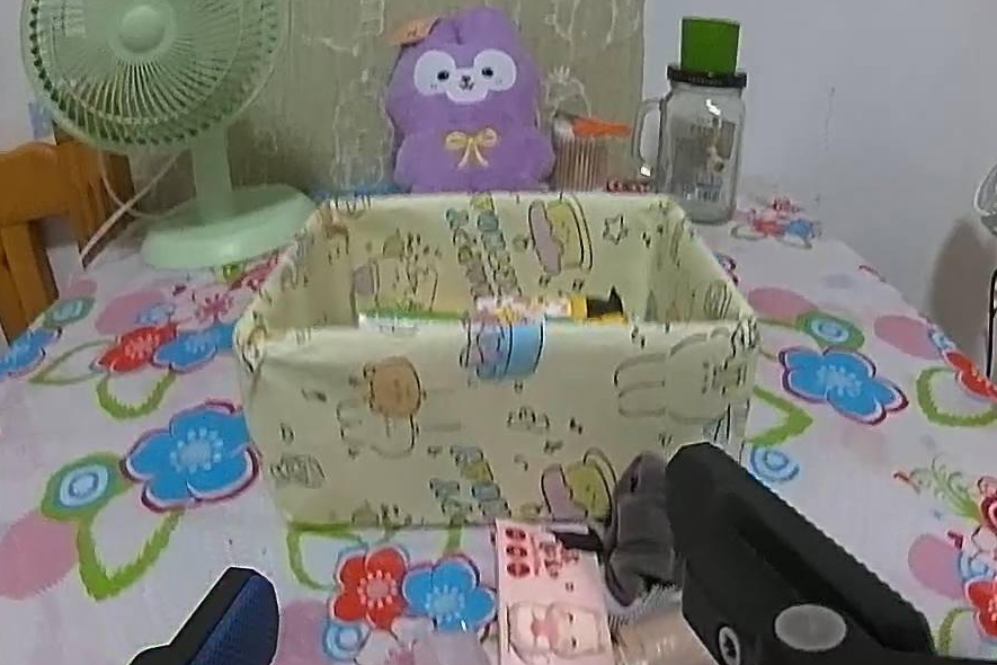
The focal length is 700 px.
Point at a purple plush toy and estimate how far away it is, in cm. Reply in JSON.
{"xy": [463, 92], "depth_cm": 55.9}
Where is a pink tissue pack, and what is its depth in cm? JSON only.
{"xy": [558, 662], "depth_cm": 21.8}
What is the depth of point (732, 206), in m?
0.601
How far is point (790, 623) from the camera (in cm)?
6.3
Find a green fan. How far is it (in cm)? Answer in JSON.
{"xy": [157, 6], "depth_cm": 37.3}
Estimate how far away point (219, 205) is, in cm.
56.1
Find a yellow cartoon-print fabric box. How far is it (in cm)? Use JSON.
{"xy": [463, 417], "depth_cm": 25.2}
